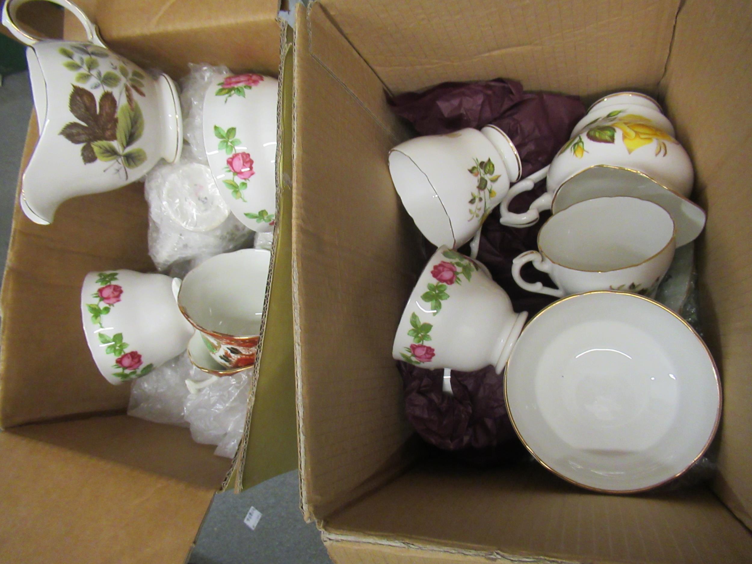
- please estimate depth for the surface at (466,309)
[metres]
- 0.323 m
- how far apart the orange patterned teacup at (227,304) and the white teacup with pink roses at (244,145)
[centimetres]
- 13.6 cm
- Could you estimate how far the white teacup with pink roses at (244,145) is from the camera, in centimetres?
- 32.9 cm
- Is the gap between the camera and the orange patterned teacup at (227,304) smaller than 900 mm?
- Yep
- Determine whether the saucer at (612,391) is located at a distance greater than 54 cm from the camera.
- Nope
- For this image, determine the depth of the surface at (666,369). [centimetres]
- 33.0 cm
